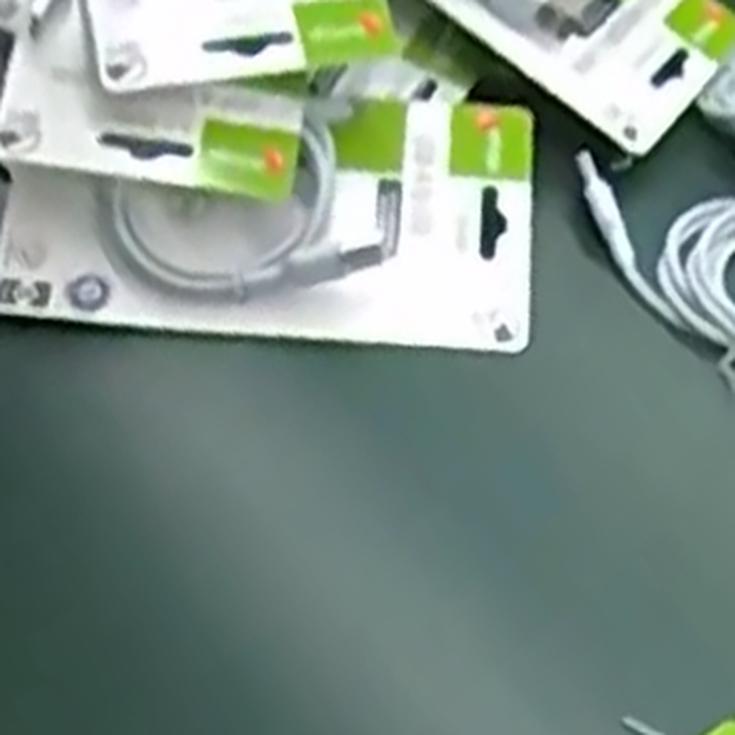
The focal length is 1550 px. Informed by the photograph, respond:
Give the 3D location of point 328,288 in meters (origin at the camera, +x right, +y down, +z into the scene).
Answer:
(-0.013, -0.026, 0.512)

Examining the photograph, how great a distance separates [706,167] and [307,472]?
0.18 metres

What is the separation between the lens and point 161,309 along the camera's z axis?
50.9 centimetres

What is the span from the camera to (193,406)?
531mm

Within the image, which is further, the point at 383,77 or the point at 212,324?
the point at 383,77

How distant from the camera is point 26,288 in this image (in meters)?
0.51

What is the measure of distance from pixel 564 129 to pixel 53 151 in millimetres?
181

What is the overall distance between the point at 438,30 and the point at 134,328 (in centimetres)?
16.2

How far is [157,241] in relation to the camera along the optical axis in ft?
1.68

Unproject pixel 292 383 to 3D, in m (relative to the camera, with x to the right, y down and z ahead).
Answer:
(-0.026, 0.005, 0.529)

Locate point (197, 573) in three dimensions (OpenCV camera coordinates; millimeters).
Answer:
(-63, 76, 570)

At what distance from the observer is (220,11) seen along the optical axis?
52.2 centimetres

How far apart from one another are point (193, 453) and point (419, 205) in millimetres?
116

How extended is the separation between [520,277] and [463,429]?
0.06 meters

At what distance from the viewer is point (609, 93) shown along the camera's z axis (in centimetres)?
57.3

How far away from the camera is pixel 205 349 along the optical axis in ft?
1.70

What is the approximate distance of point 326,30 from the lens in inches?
20.20

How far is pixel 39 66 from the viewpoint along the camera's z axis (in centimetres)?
51.2

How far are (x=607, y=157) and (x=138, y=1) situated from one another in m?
0.17
